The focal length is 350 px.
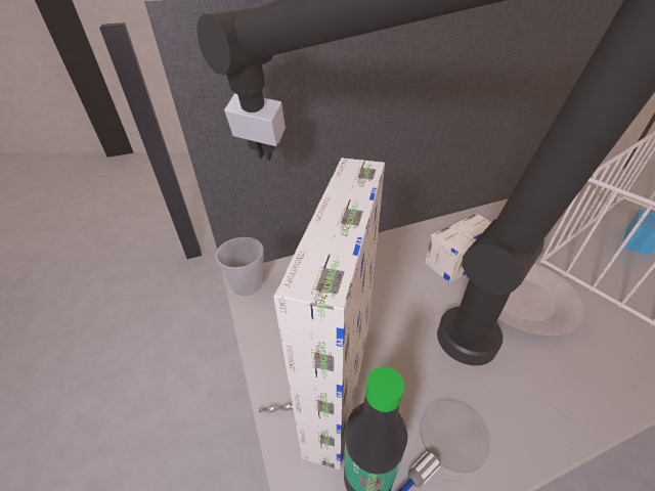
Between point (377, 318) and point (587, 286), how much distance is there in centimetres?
40.7

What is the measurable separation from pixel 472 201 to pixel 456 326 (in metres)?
0.917

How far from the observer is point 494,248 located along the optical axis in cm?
40.9

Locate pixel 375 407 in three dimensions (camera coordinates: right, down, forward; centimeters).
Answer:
(3.8, 13.1, 28.1)

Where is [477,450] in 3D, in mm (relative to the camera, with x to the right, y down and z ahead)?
(193, 264, 448)

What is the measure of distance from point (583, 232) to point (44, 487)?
5.616 ft

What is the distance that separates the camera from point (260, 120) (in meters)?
0.580

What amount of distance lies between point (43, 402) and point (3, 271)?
38.14 inches

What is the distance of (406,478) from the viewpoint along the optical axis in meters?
0.429

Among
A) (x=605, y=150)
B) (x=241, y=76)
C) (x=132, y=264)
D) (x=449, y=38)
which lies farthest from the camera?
(x=132, y=264)

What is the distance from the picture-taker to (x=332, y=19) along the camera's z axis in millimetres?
373

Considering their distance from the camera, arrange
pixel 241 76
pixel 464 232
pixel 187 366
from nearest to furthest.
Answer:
pixel 241 76, pixel 464 232, pixel 187 366

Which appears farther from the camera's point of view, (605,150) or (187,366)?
(187,366)

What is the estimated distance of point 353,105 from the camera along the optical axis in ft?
3.024

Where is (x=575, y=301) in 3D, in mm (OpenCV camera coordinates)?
(440, 99, 617)

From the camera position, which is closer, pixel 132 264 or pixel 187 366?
pixel 187 366

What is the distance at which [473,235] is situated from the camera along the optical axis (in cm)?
66.3

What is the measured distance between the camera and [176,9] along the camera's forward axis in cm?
67.0

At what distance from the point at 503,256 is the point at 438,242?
254mm

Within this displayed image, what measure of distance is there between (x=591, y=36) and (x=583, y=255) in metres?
0.787

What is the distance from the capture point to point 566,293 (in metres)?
0.635

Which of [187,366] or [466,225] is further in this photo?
[187,366]

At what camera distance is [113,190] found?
247.6 centimetres
